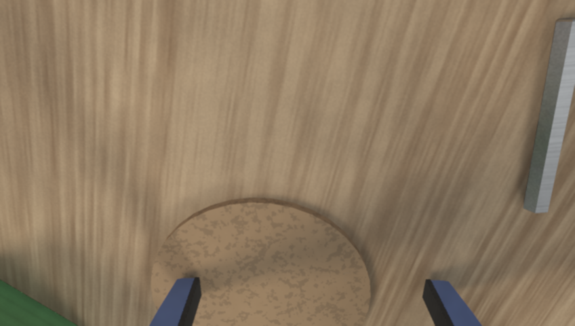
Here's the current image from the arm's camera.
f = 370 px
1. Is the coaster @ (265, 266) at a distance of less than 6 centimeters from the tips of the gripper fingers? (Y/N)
Y
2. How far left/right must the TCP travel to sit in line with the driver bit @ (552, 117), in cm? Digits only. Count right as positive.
+7.7
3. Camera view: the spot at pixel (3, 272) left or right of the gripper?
left
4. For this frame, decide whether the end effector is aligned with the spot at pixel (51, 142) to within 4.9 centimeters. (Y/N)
N
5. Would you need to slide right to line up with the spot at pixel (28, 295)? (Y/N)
N
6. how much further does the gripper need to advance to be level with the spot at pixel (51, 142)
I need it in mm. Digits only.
5
